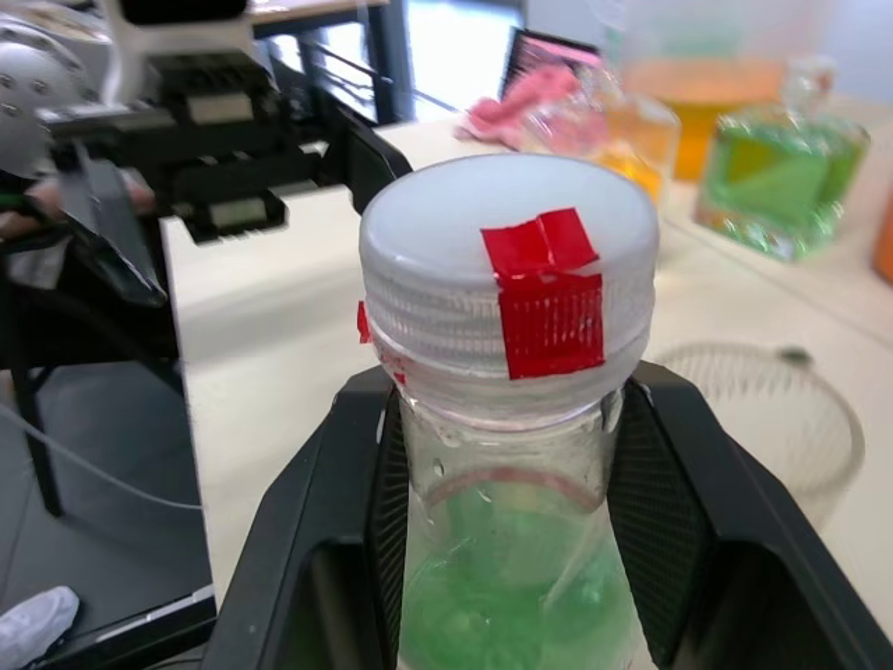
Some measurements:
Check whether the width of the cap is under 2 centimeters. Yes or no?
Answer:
no
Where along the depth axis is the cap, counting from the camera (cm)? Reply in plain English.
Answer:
Around 6 centimeters.
